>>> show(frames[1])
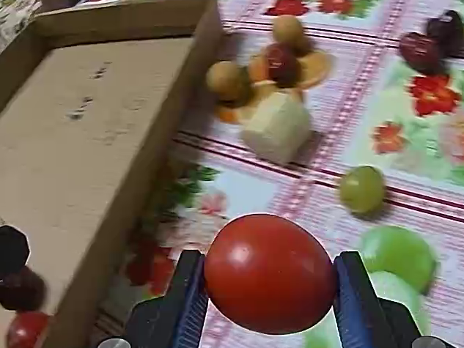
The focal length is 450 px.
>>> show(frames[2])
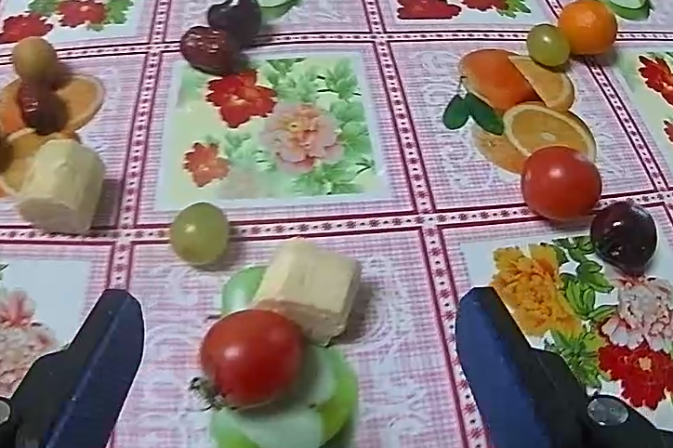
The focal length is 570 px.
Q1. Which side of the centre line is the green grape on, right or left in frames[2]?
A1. Left.

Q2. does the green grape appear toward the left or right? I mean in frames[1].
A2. Right.

